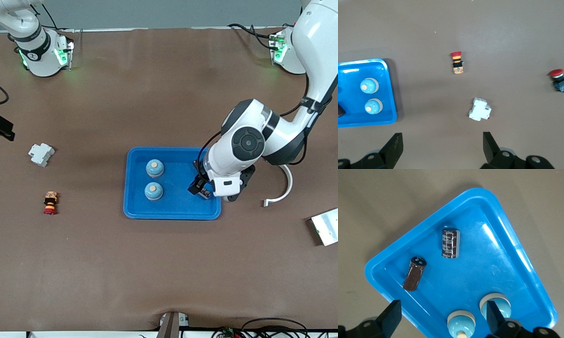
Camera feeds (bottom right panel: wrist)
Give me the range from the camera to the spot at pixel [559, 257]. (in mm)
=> Around 271 millimeters
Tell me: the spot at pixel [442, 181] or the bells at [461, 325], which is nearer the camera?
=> The spot at pixel [442, 181]
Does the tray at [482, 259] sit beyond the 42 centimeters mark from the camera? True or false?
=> False
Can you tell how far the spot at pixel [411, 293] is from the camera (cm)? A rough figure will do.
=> Around 31 centimeters
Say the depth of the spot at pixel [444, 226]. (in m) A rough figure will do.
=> Around 0.25 meters
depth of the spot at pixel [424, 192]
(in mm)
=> Around 234 millimeters
